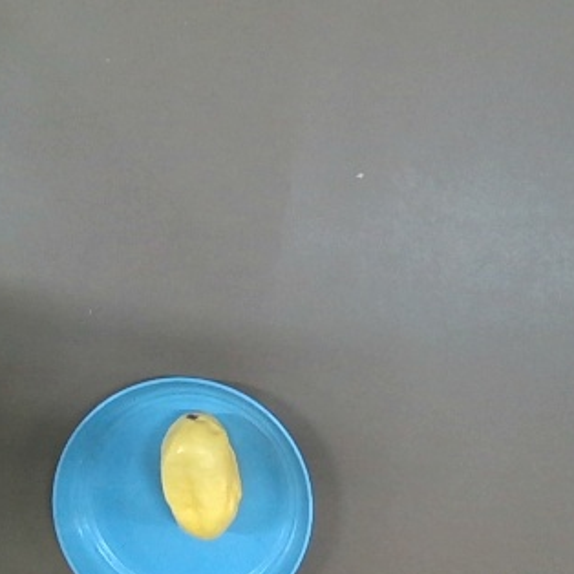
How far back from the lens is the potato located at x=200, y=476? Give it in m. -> Looks like 0.485 meters.
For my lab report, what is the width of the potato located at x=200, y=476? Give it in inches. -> Somewhere near 2.2 inches.
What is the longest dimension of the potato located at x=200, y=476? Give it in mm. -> Around 89 millimeters long.
